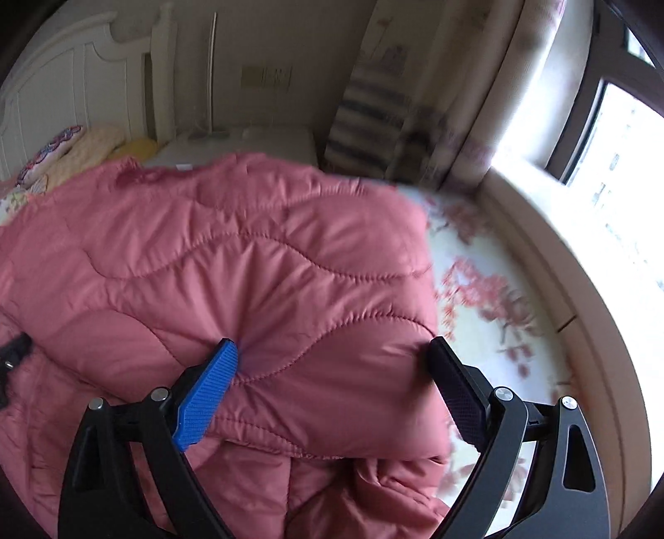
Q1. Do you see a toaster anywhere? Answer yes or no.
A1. No.

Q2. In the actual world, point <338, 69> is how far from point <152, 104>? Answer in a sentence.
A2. A string stretched from point <338, 69> to point <152, 104> would measure 69.7 centimetres.

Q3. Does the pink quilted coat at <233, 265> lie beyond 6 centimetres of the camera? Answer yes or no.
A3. Yes.

